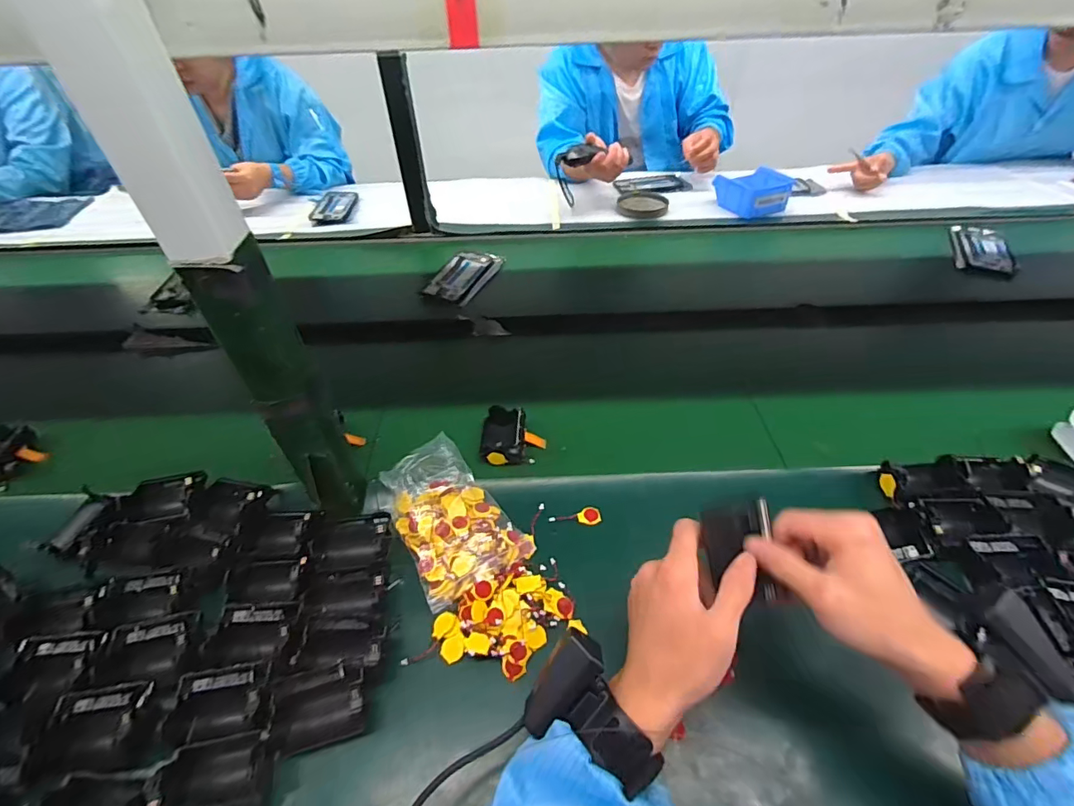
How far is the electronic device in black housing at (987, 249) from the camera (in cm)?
94.5
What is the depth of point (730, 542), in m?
0.36
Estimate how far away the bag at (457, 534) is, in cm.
49.9
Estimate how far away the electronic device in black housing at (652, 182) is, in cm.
120.1
